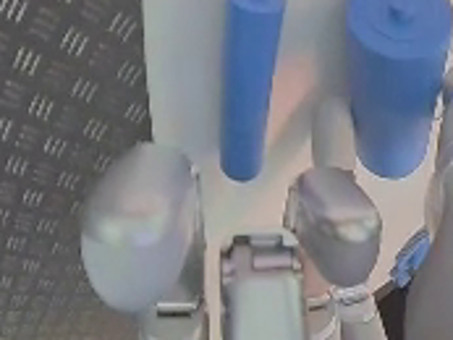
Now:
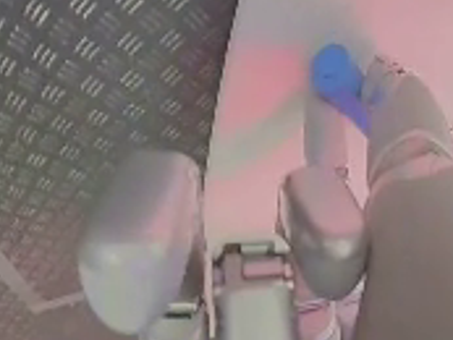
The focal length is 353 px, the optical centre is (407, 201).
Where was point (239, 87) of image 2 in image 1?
[170, 119]
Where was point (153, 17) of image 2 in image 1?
[57, 69]
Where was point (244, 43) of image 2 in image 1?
[160, 67]
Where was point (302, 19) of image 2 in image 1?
[219, 21]
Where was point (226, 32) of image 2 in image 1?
[141, 62]
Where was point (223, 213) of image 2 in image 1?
hidden
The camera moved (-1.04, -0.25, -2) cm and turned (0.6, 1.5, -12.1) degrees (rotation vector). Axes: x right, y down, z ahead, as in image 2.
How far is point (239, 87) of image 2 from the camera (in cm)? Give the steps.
Match in image 1: (170, 119)
Lens distortion: too large to triangulate
Depth: about 10.7 cm
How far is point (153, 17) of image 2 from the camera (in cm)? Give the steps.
Match in image 1: (57, 69)
Lens distortion: too large to triangulate
Depth: about 7.6 cm
